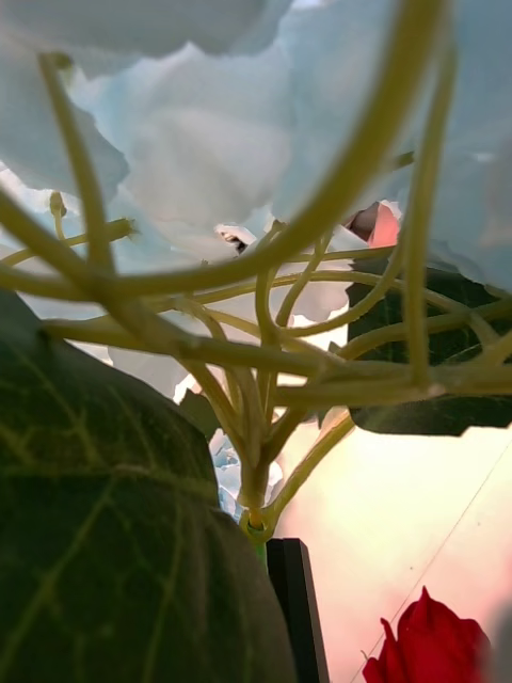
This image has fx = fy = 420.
Input: Judge whether the surface at <293, 505> lies more than 280 mm away from the camera.
Output: Yep
Input: Judge whether the surface at <351, 599> lies more than 900 mm away from the camera.
Output: Nope
Input: Judge whether the surface at <322, 566> lies more than 200 mm away from the camera.
Output: Yep
Input: Judge whether the surface at <453, 639> lies more than 100 mm away from the camera.
Output: Yep
